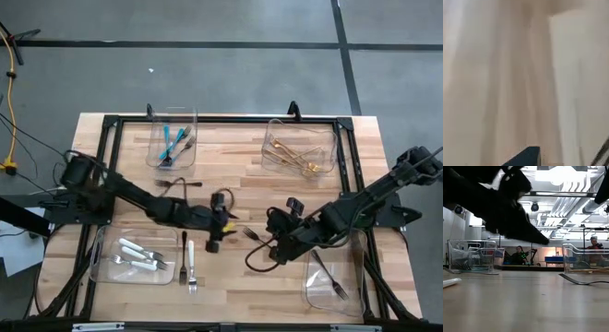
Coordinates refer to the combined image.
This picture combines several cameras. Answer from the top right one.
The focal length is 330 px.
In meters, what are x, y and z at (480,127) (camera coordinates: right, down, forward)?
(-0.031, 0.031, 0.235)

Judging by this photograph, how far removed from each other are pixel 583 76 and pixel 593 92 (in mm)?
18

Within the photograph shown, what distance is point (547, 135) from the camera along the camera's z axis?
0.688 feet

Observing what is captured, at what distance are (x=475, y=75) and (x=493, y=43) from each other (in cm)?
3.7

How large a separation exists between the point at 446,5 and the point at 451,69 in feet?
0.347

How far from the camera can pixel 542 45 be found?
270 mm

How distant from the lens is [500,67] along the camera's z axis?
0.270 metres

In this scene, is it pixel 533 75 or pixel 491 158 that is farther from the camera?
pixel 533 75

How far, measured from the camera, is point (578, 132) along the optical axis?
20.3 centimetres

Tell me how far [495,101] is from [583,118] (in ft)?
0.231

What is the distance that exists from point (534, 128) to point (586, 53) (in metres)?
0.072

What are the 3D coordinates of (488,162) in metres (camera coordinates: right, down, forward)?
(-0.024, 0.051, 0.213)

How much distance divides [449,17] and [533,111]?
0.170 m

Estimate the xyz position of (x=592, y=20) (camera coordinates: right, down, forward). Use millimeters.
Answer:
(55, -51, 269)

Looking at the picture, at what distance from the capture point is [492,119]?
236mm

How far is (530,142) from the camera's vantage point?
8.30 inches

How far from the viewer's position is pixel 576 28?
0.270 meters

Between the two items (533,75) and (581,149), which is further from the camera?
(533,75)

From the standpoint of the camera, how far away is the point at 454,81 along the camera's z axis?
279 millimetres

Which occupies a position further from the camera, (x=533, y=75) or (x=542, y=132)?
(x=533, y=75)

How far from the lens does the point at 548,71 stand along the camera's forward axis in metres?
0.248
